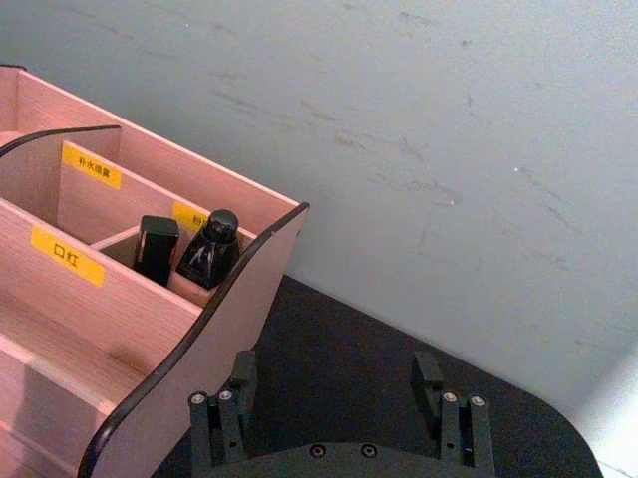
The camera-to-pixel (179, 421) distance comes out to 9.1 in.
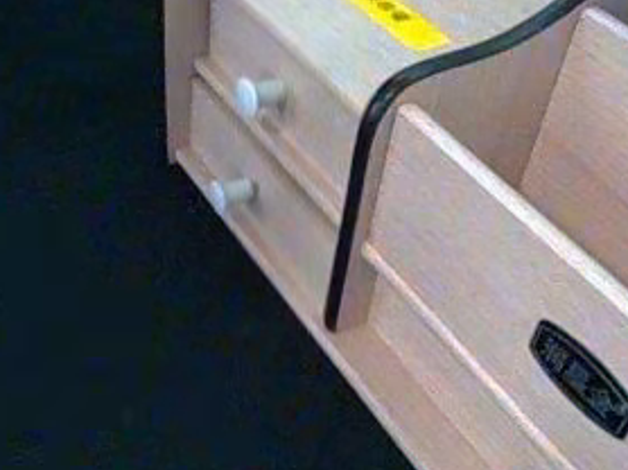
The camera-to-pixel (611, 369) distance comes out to 7.5 in.
